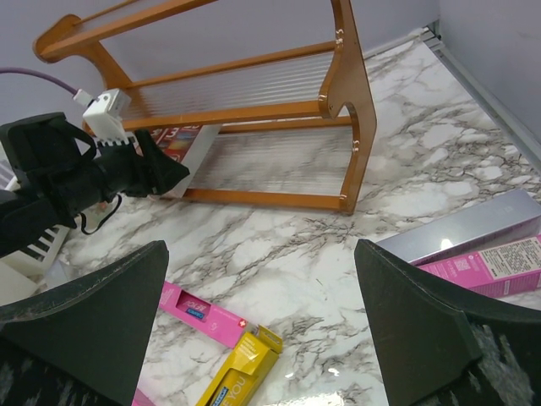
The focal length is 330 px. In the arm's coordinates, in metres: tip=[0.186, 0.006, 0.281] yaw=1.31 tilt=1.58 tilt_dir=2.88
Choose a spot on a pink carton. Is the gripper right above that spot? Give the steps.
Pink carton: at (218, 323)
Going straight down, the gripper lands at: (372, 380)
Offset right in the picture ≈ -0.170 m
Offset up in the picture ≈ 0.074 m
Picture right, in the arm's axes = (cos(yaw), sin(yaw)) = (cos(1.31), sin(1.31)) = (0.258, 0.966)
Picture up, in the arm's axes = (-sin(yaw), cos(yaw)) = (-0.966, 0.258)
Move = offset right * picture right + offset up * picture up = -0.170 * (0.258, 0.966) + 0.074 * (-0.966, 0.258) = (-0.115, -0.145) m
New position = tip + move = (0.186, 0.006) + (-0.115, -0.145) = (0.071, -0.139) m
Length of the move = sqrt((-0.115)^2 + (-0.145)^2) = 0.185 m
Lined up (within 0.02 m)? 0.185 >= 0.02, so no
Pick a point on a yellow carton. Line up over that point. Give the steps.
Yellow carton: at (254, 355)
Going straight down, the gripper lands at: (372, 380)
Offset right in the picture ≈ -0.118 m
Offset up in the picture ≈ 0.030 m
Picture right, in the arm's axes = (cos(yaw), sin(yaw)) = (cos(1.31), sin(1.31)) = (0.258, 0.966)
Picture up, in the arm's axes = (-sin(yaw), cos(yaw)) = (-0.966, 0.258)
Move = offset right * picture right + offset up * picture up = -0.118 * (0.258, 0.966) + 0.030 * (-0.966, 0.258) = (-0.059, -0.106) m
New position = tip + move = (0.186, 0.006) + (-0.059, -0.106) = (0.127, -0.100) m
Length of the move = sqrt((-0.059)^2 + (-0.106)^2) = 0.121 m
Already lined up (within 0.02 m)? 0.121 >= 0.02, so no
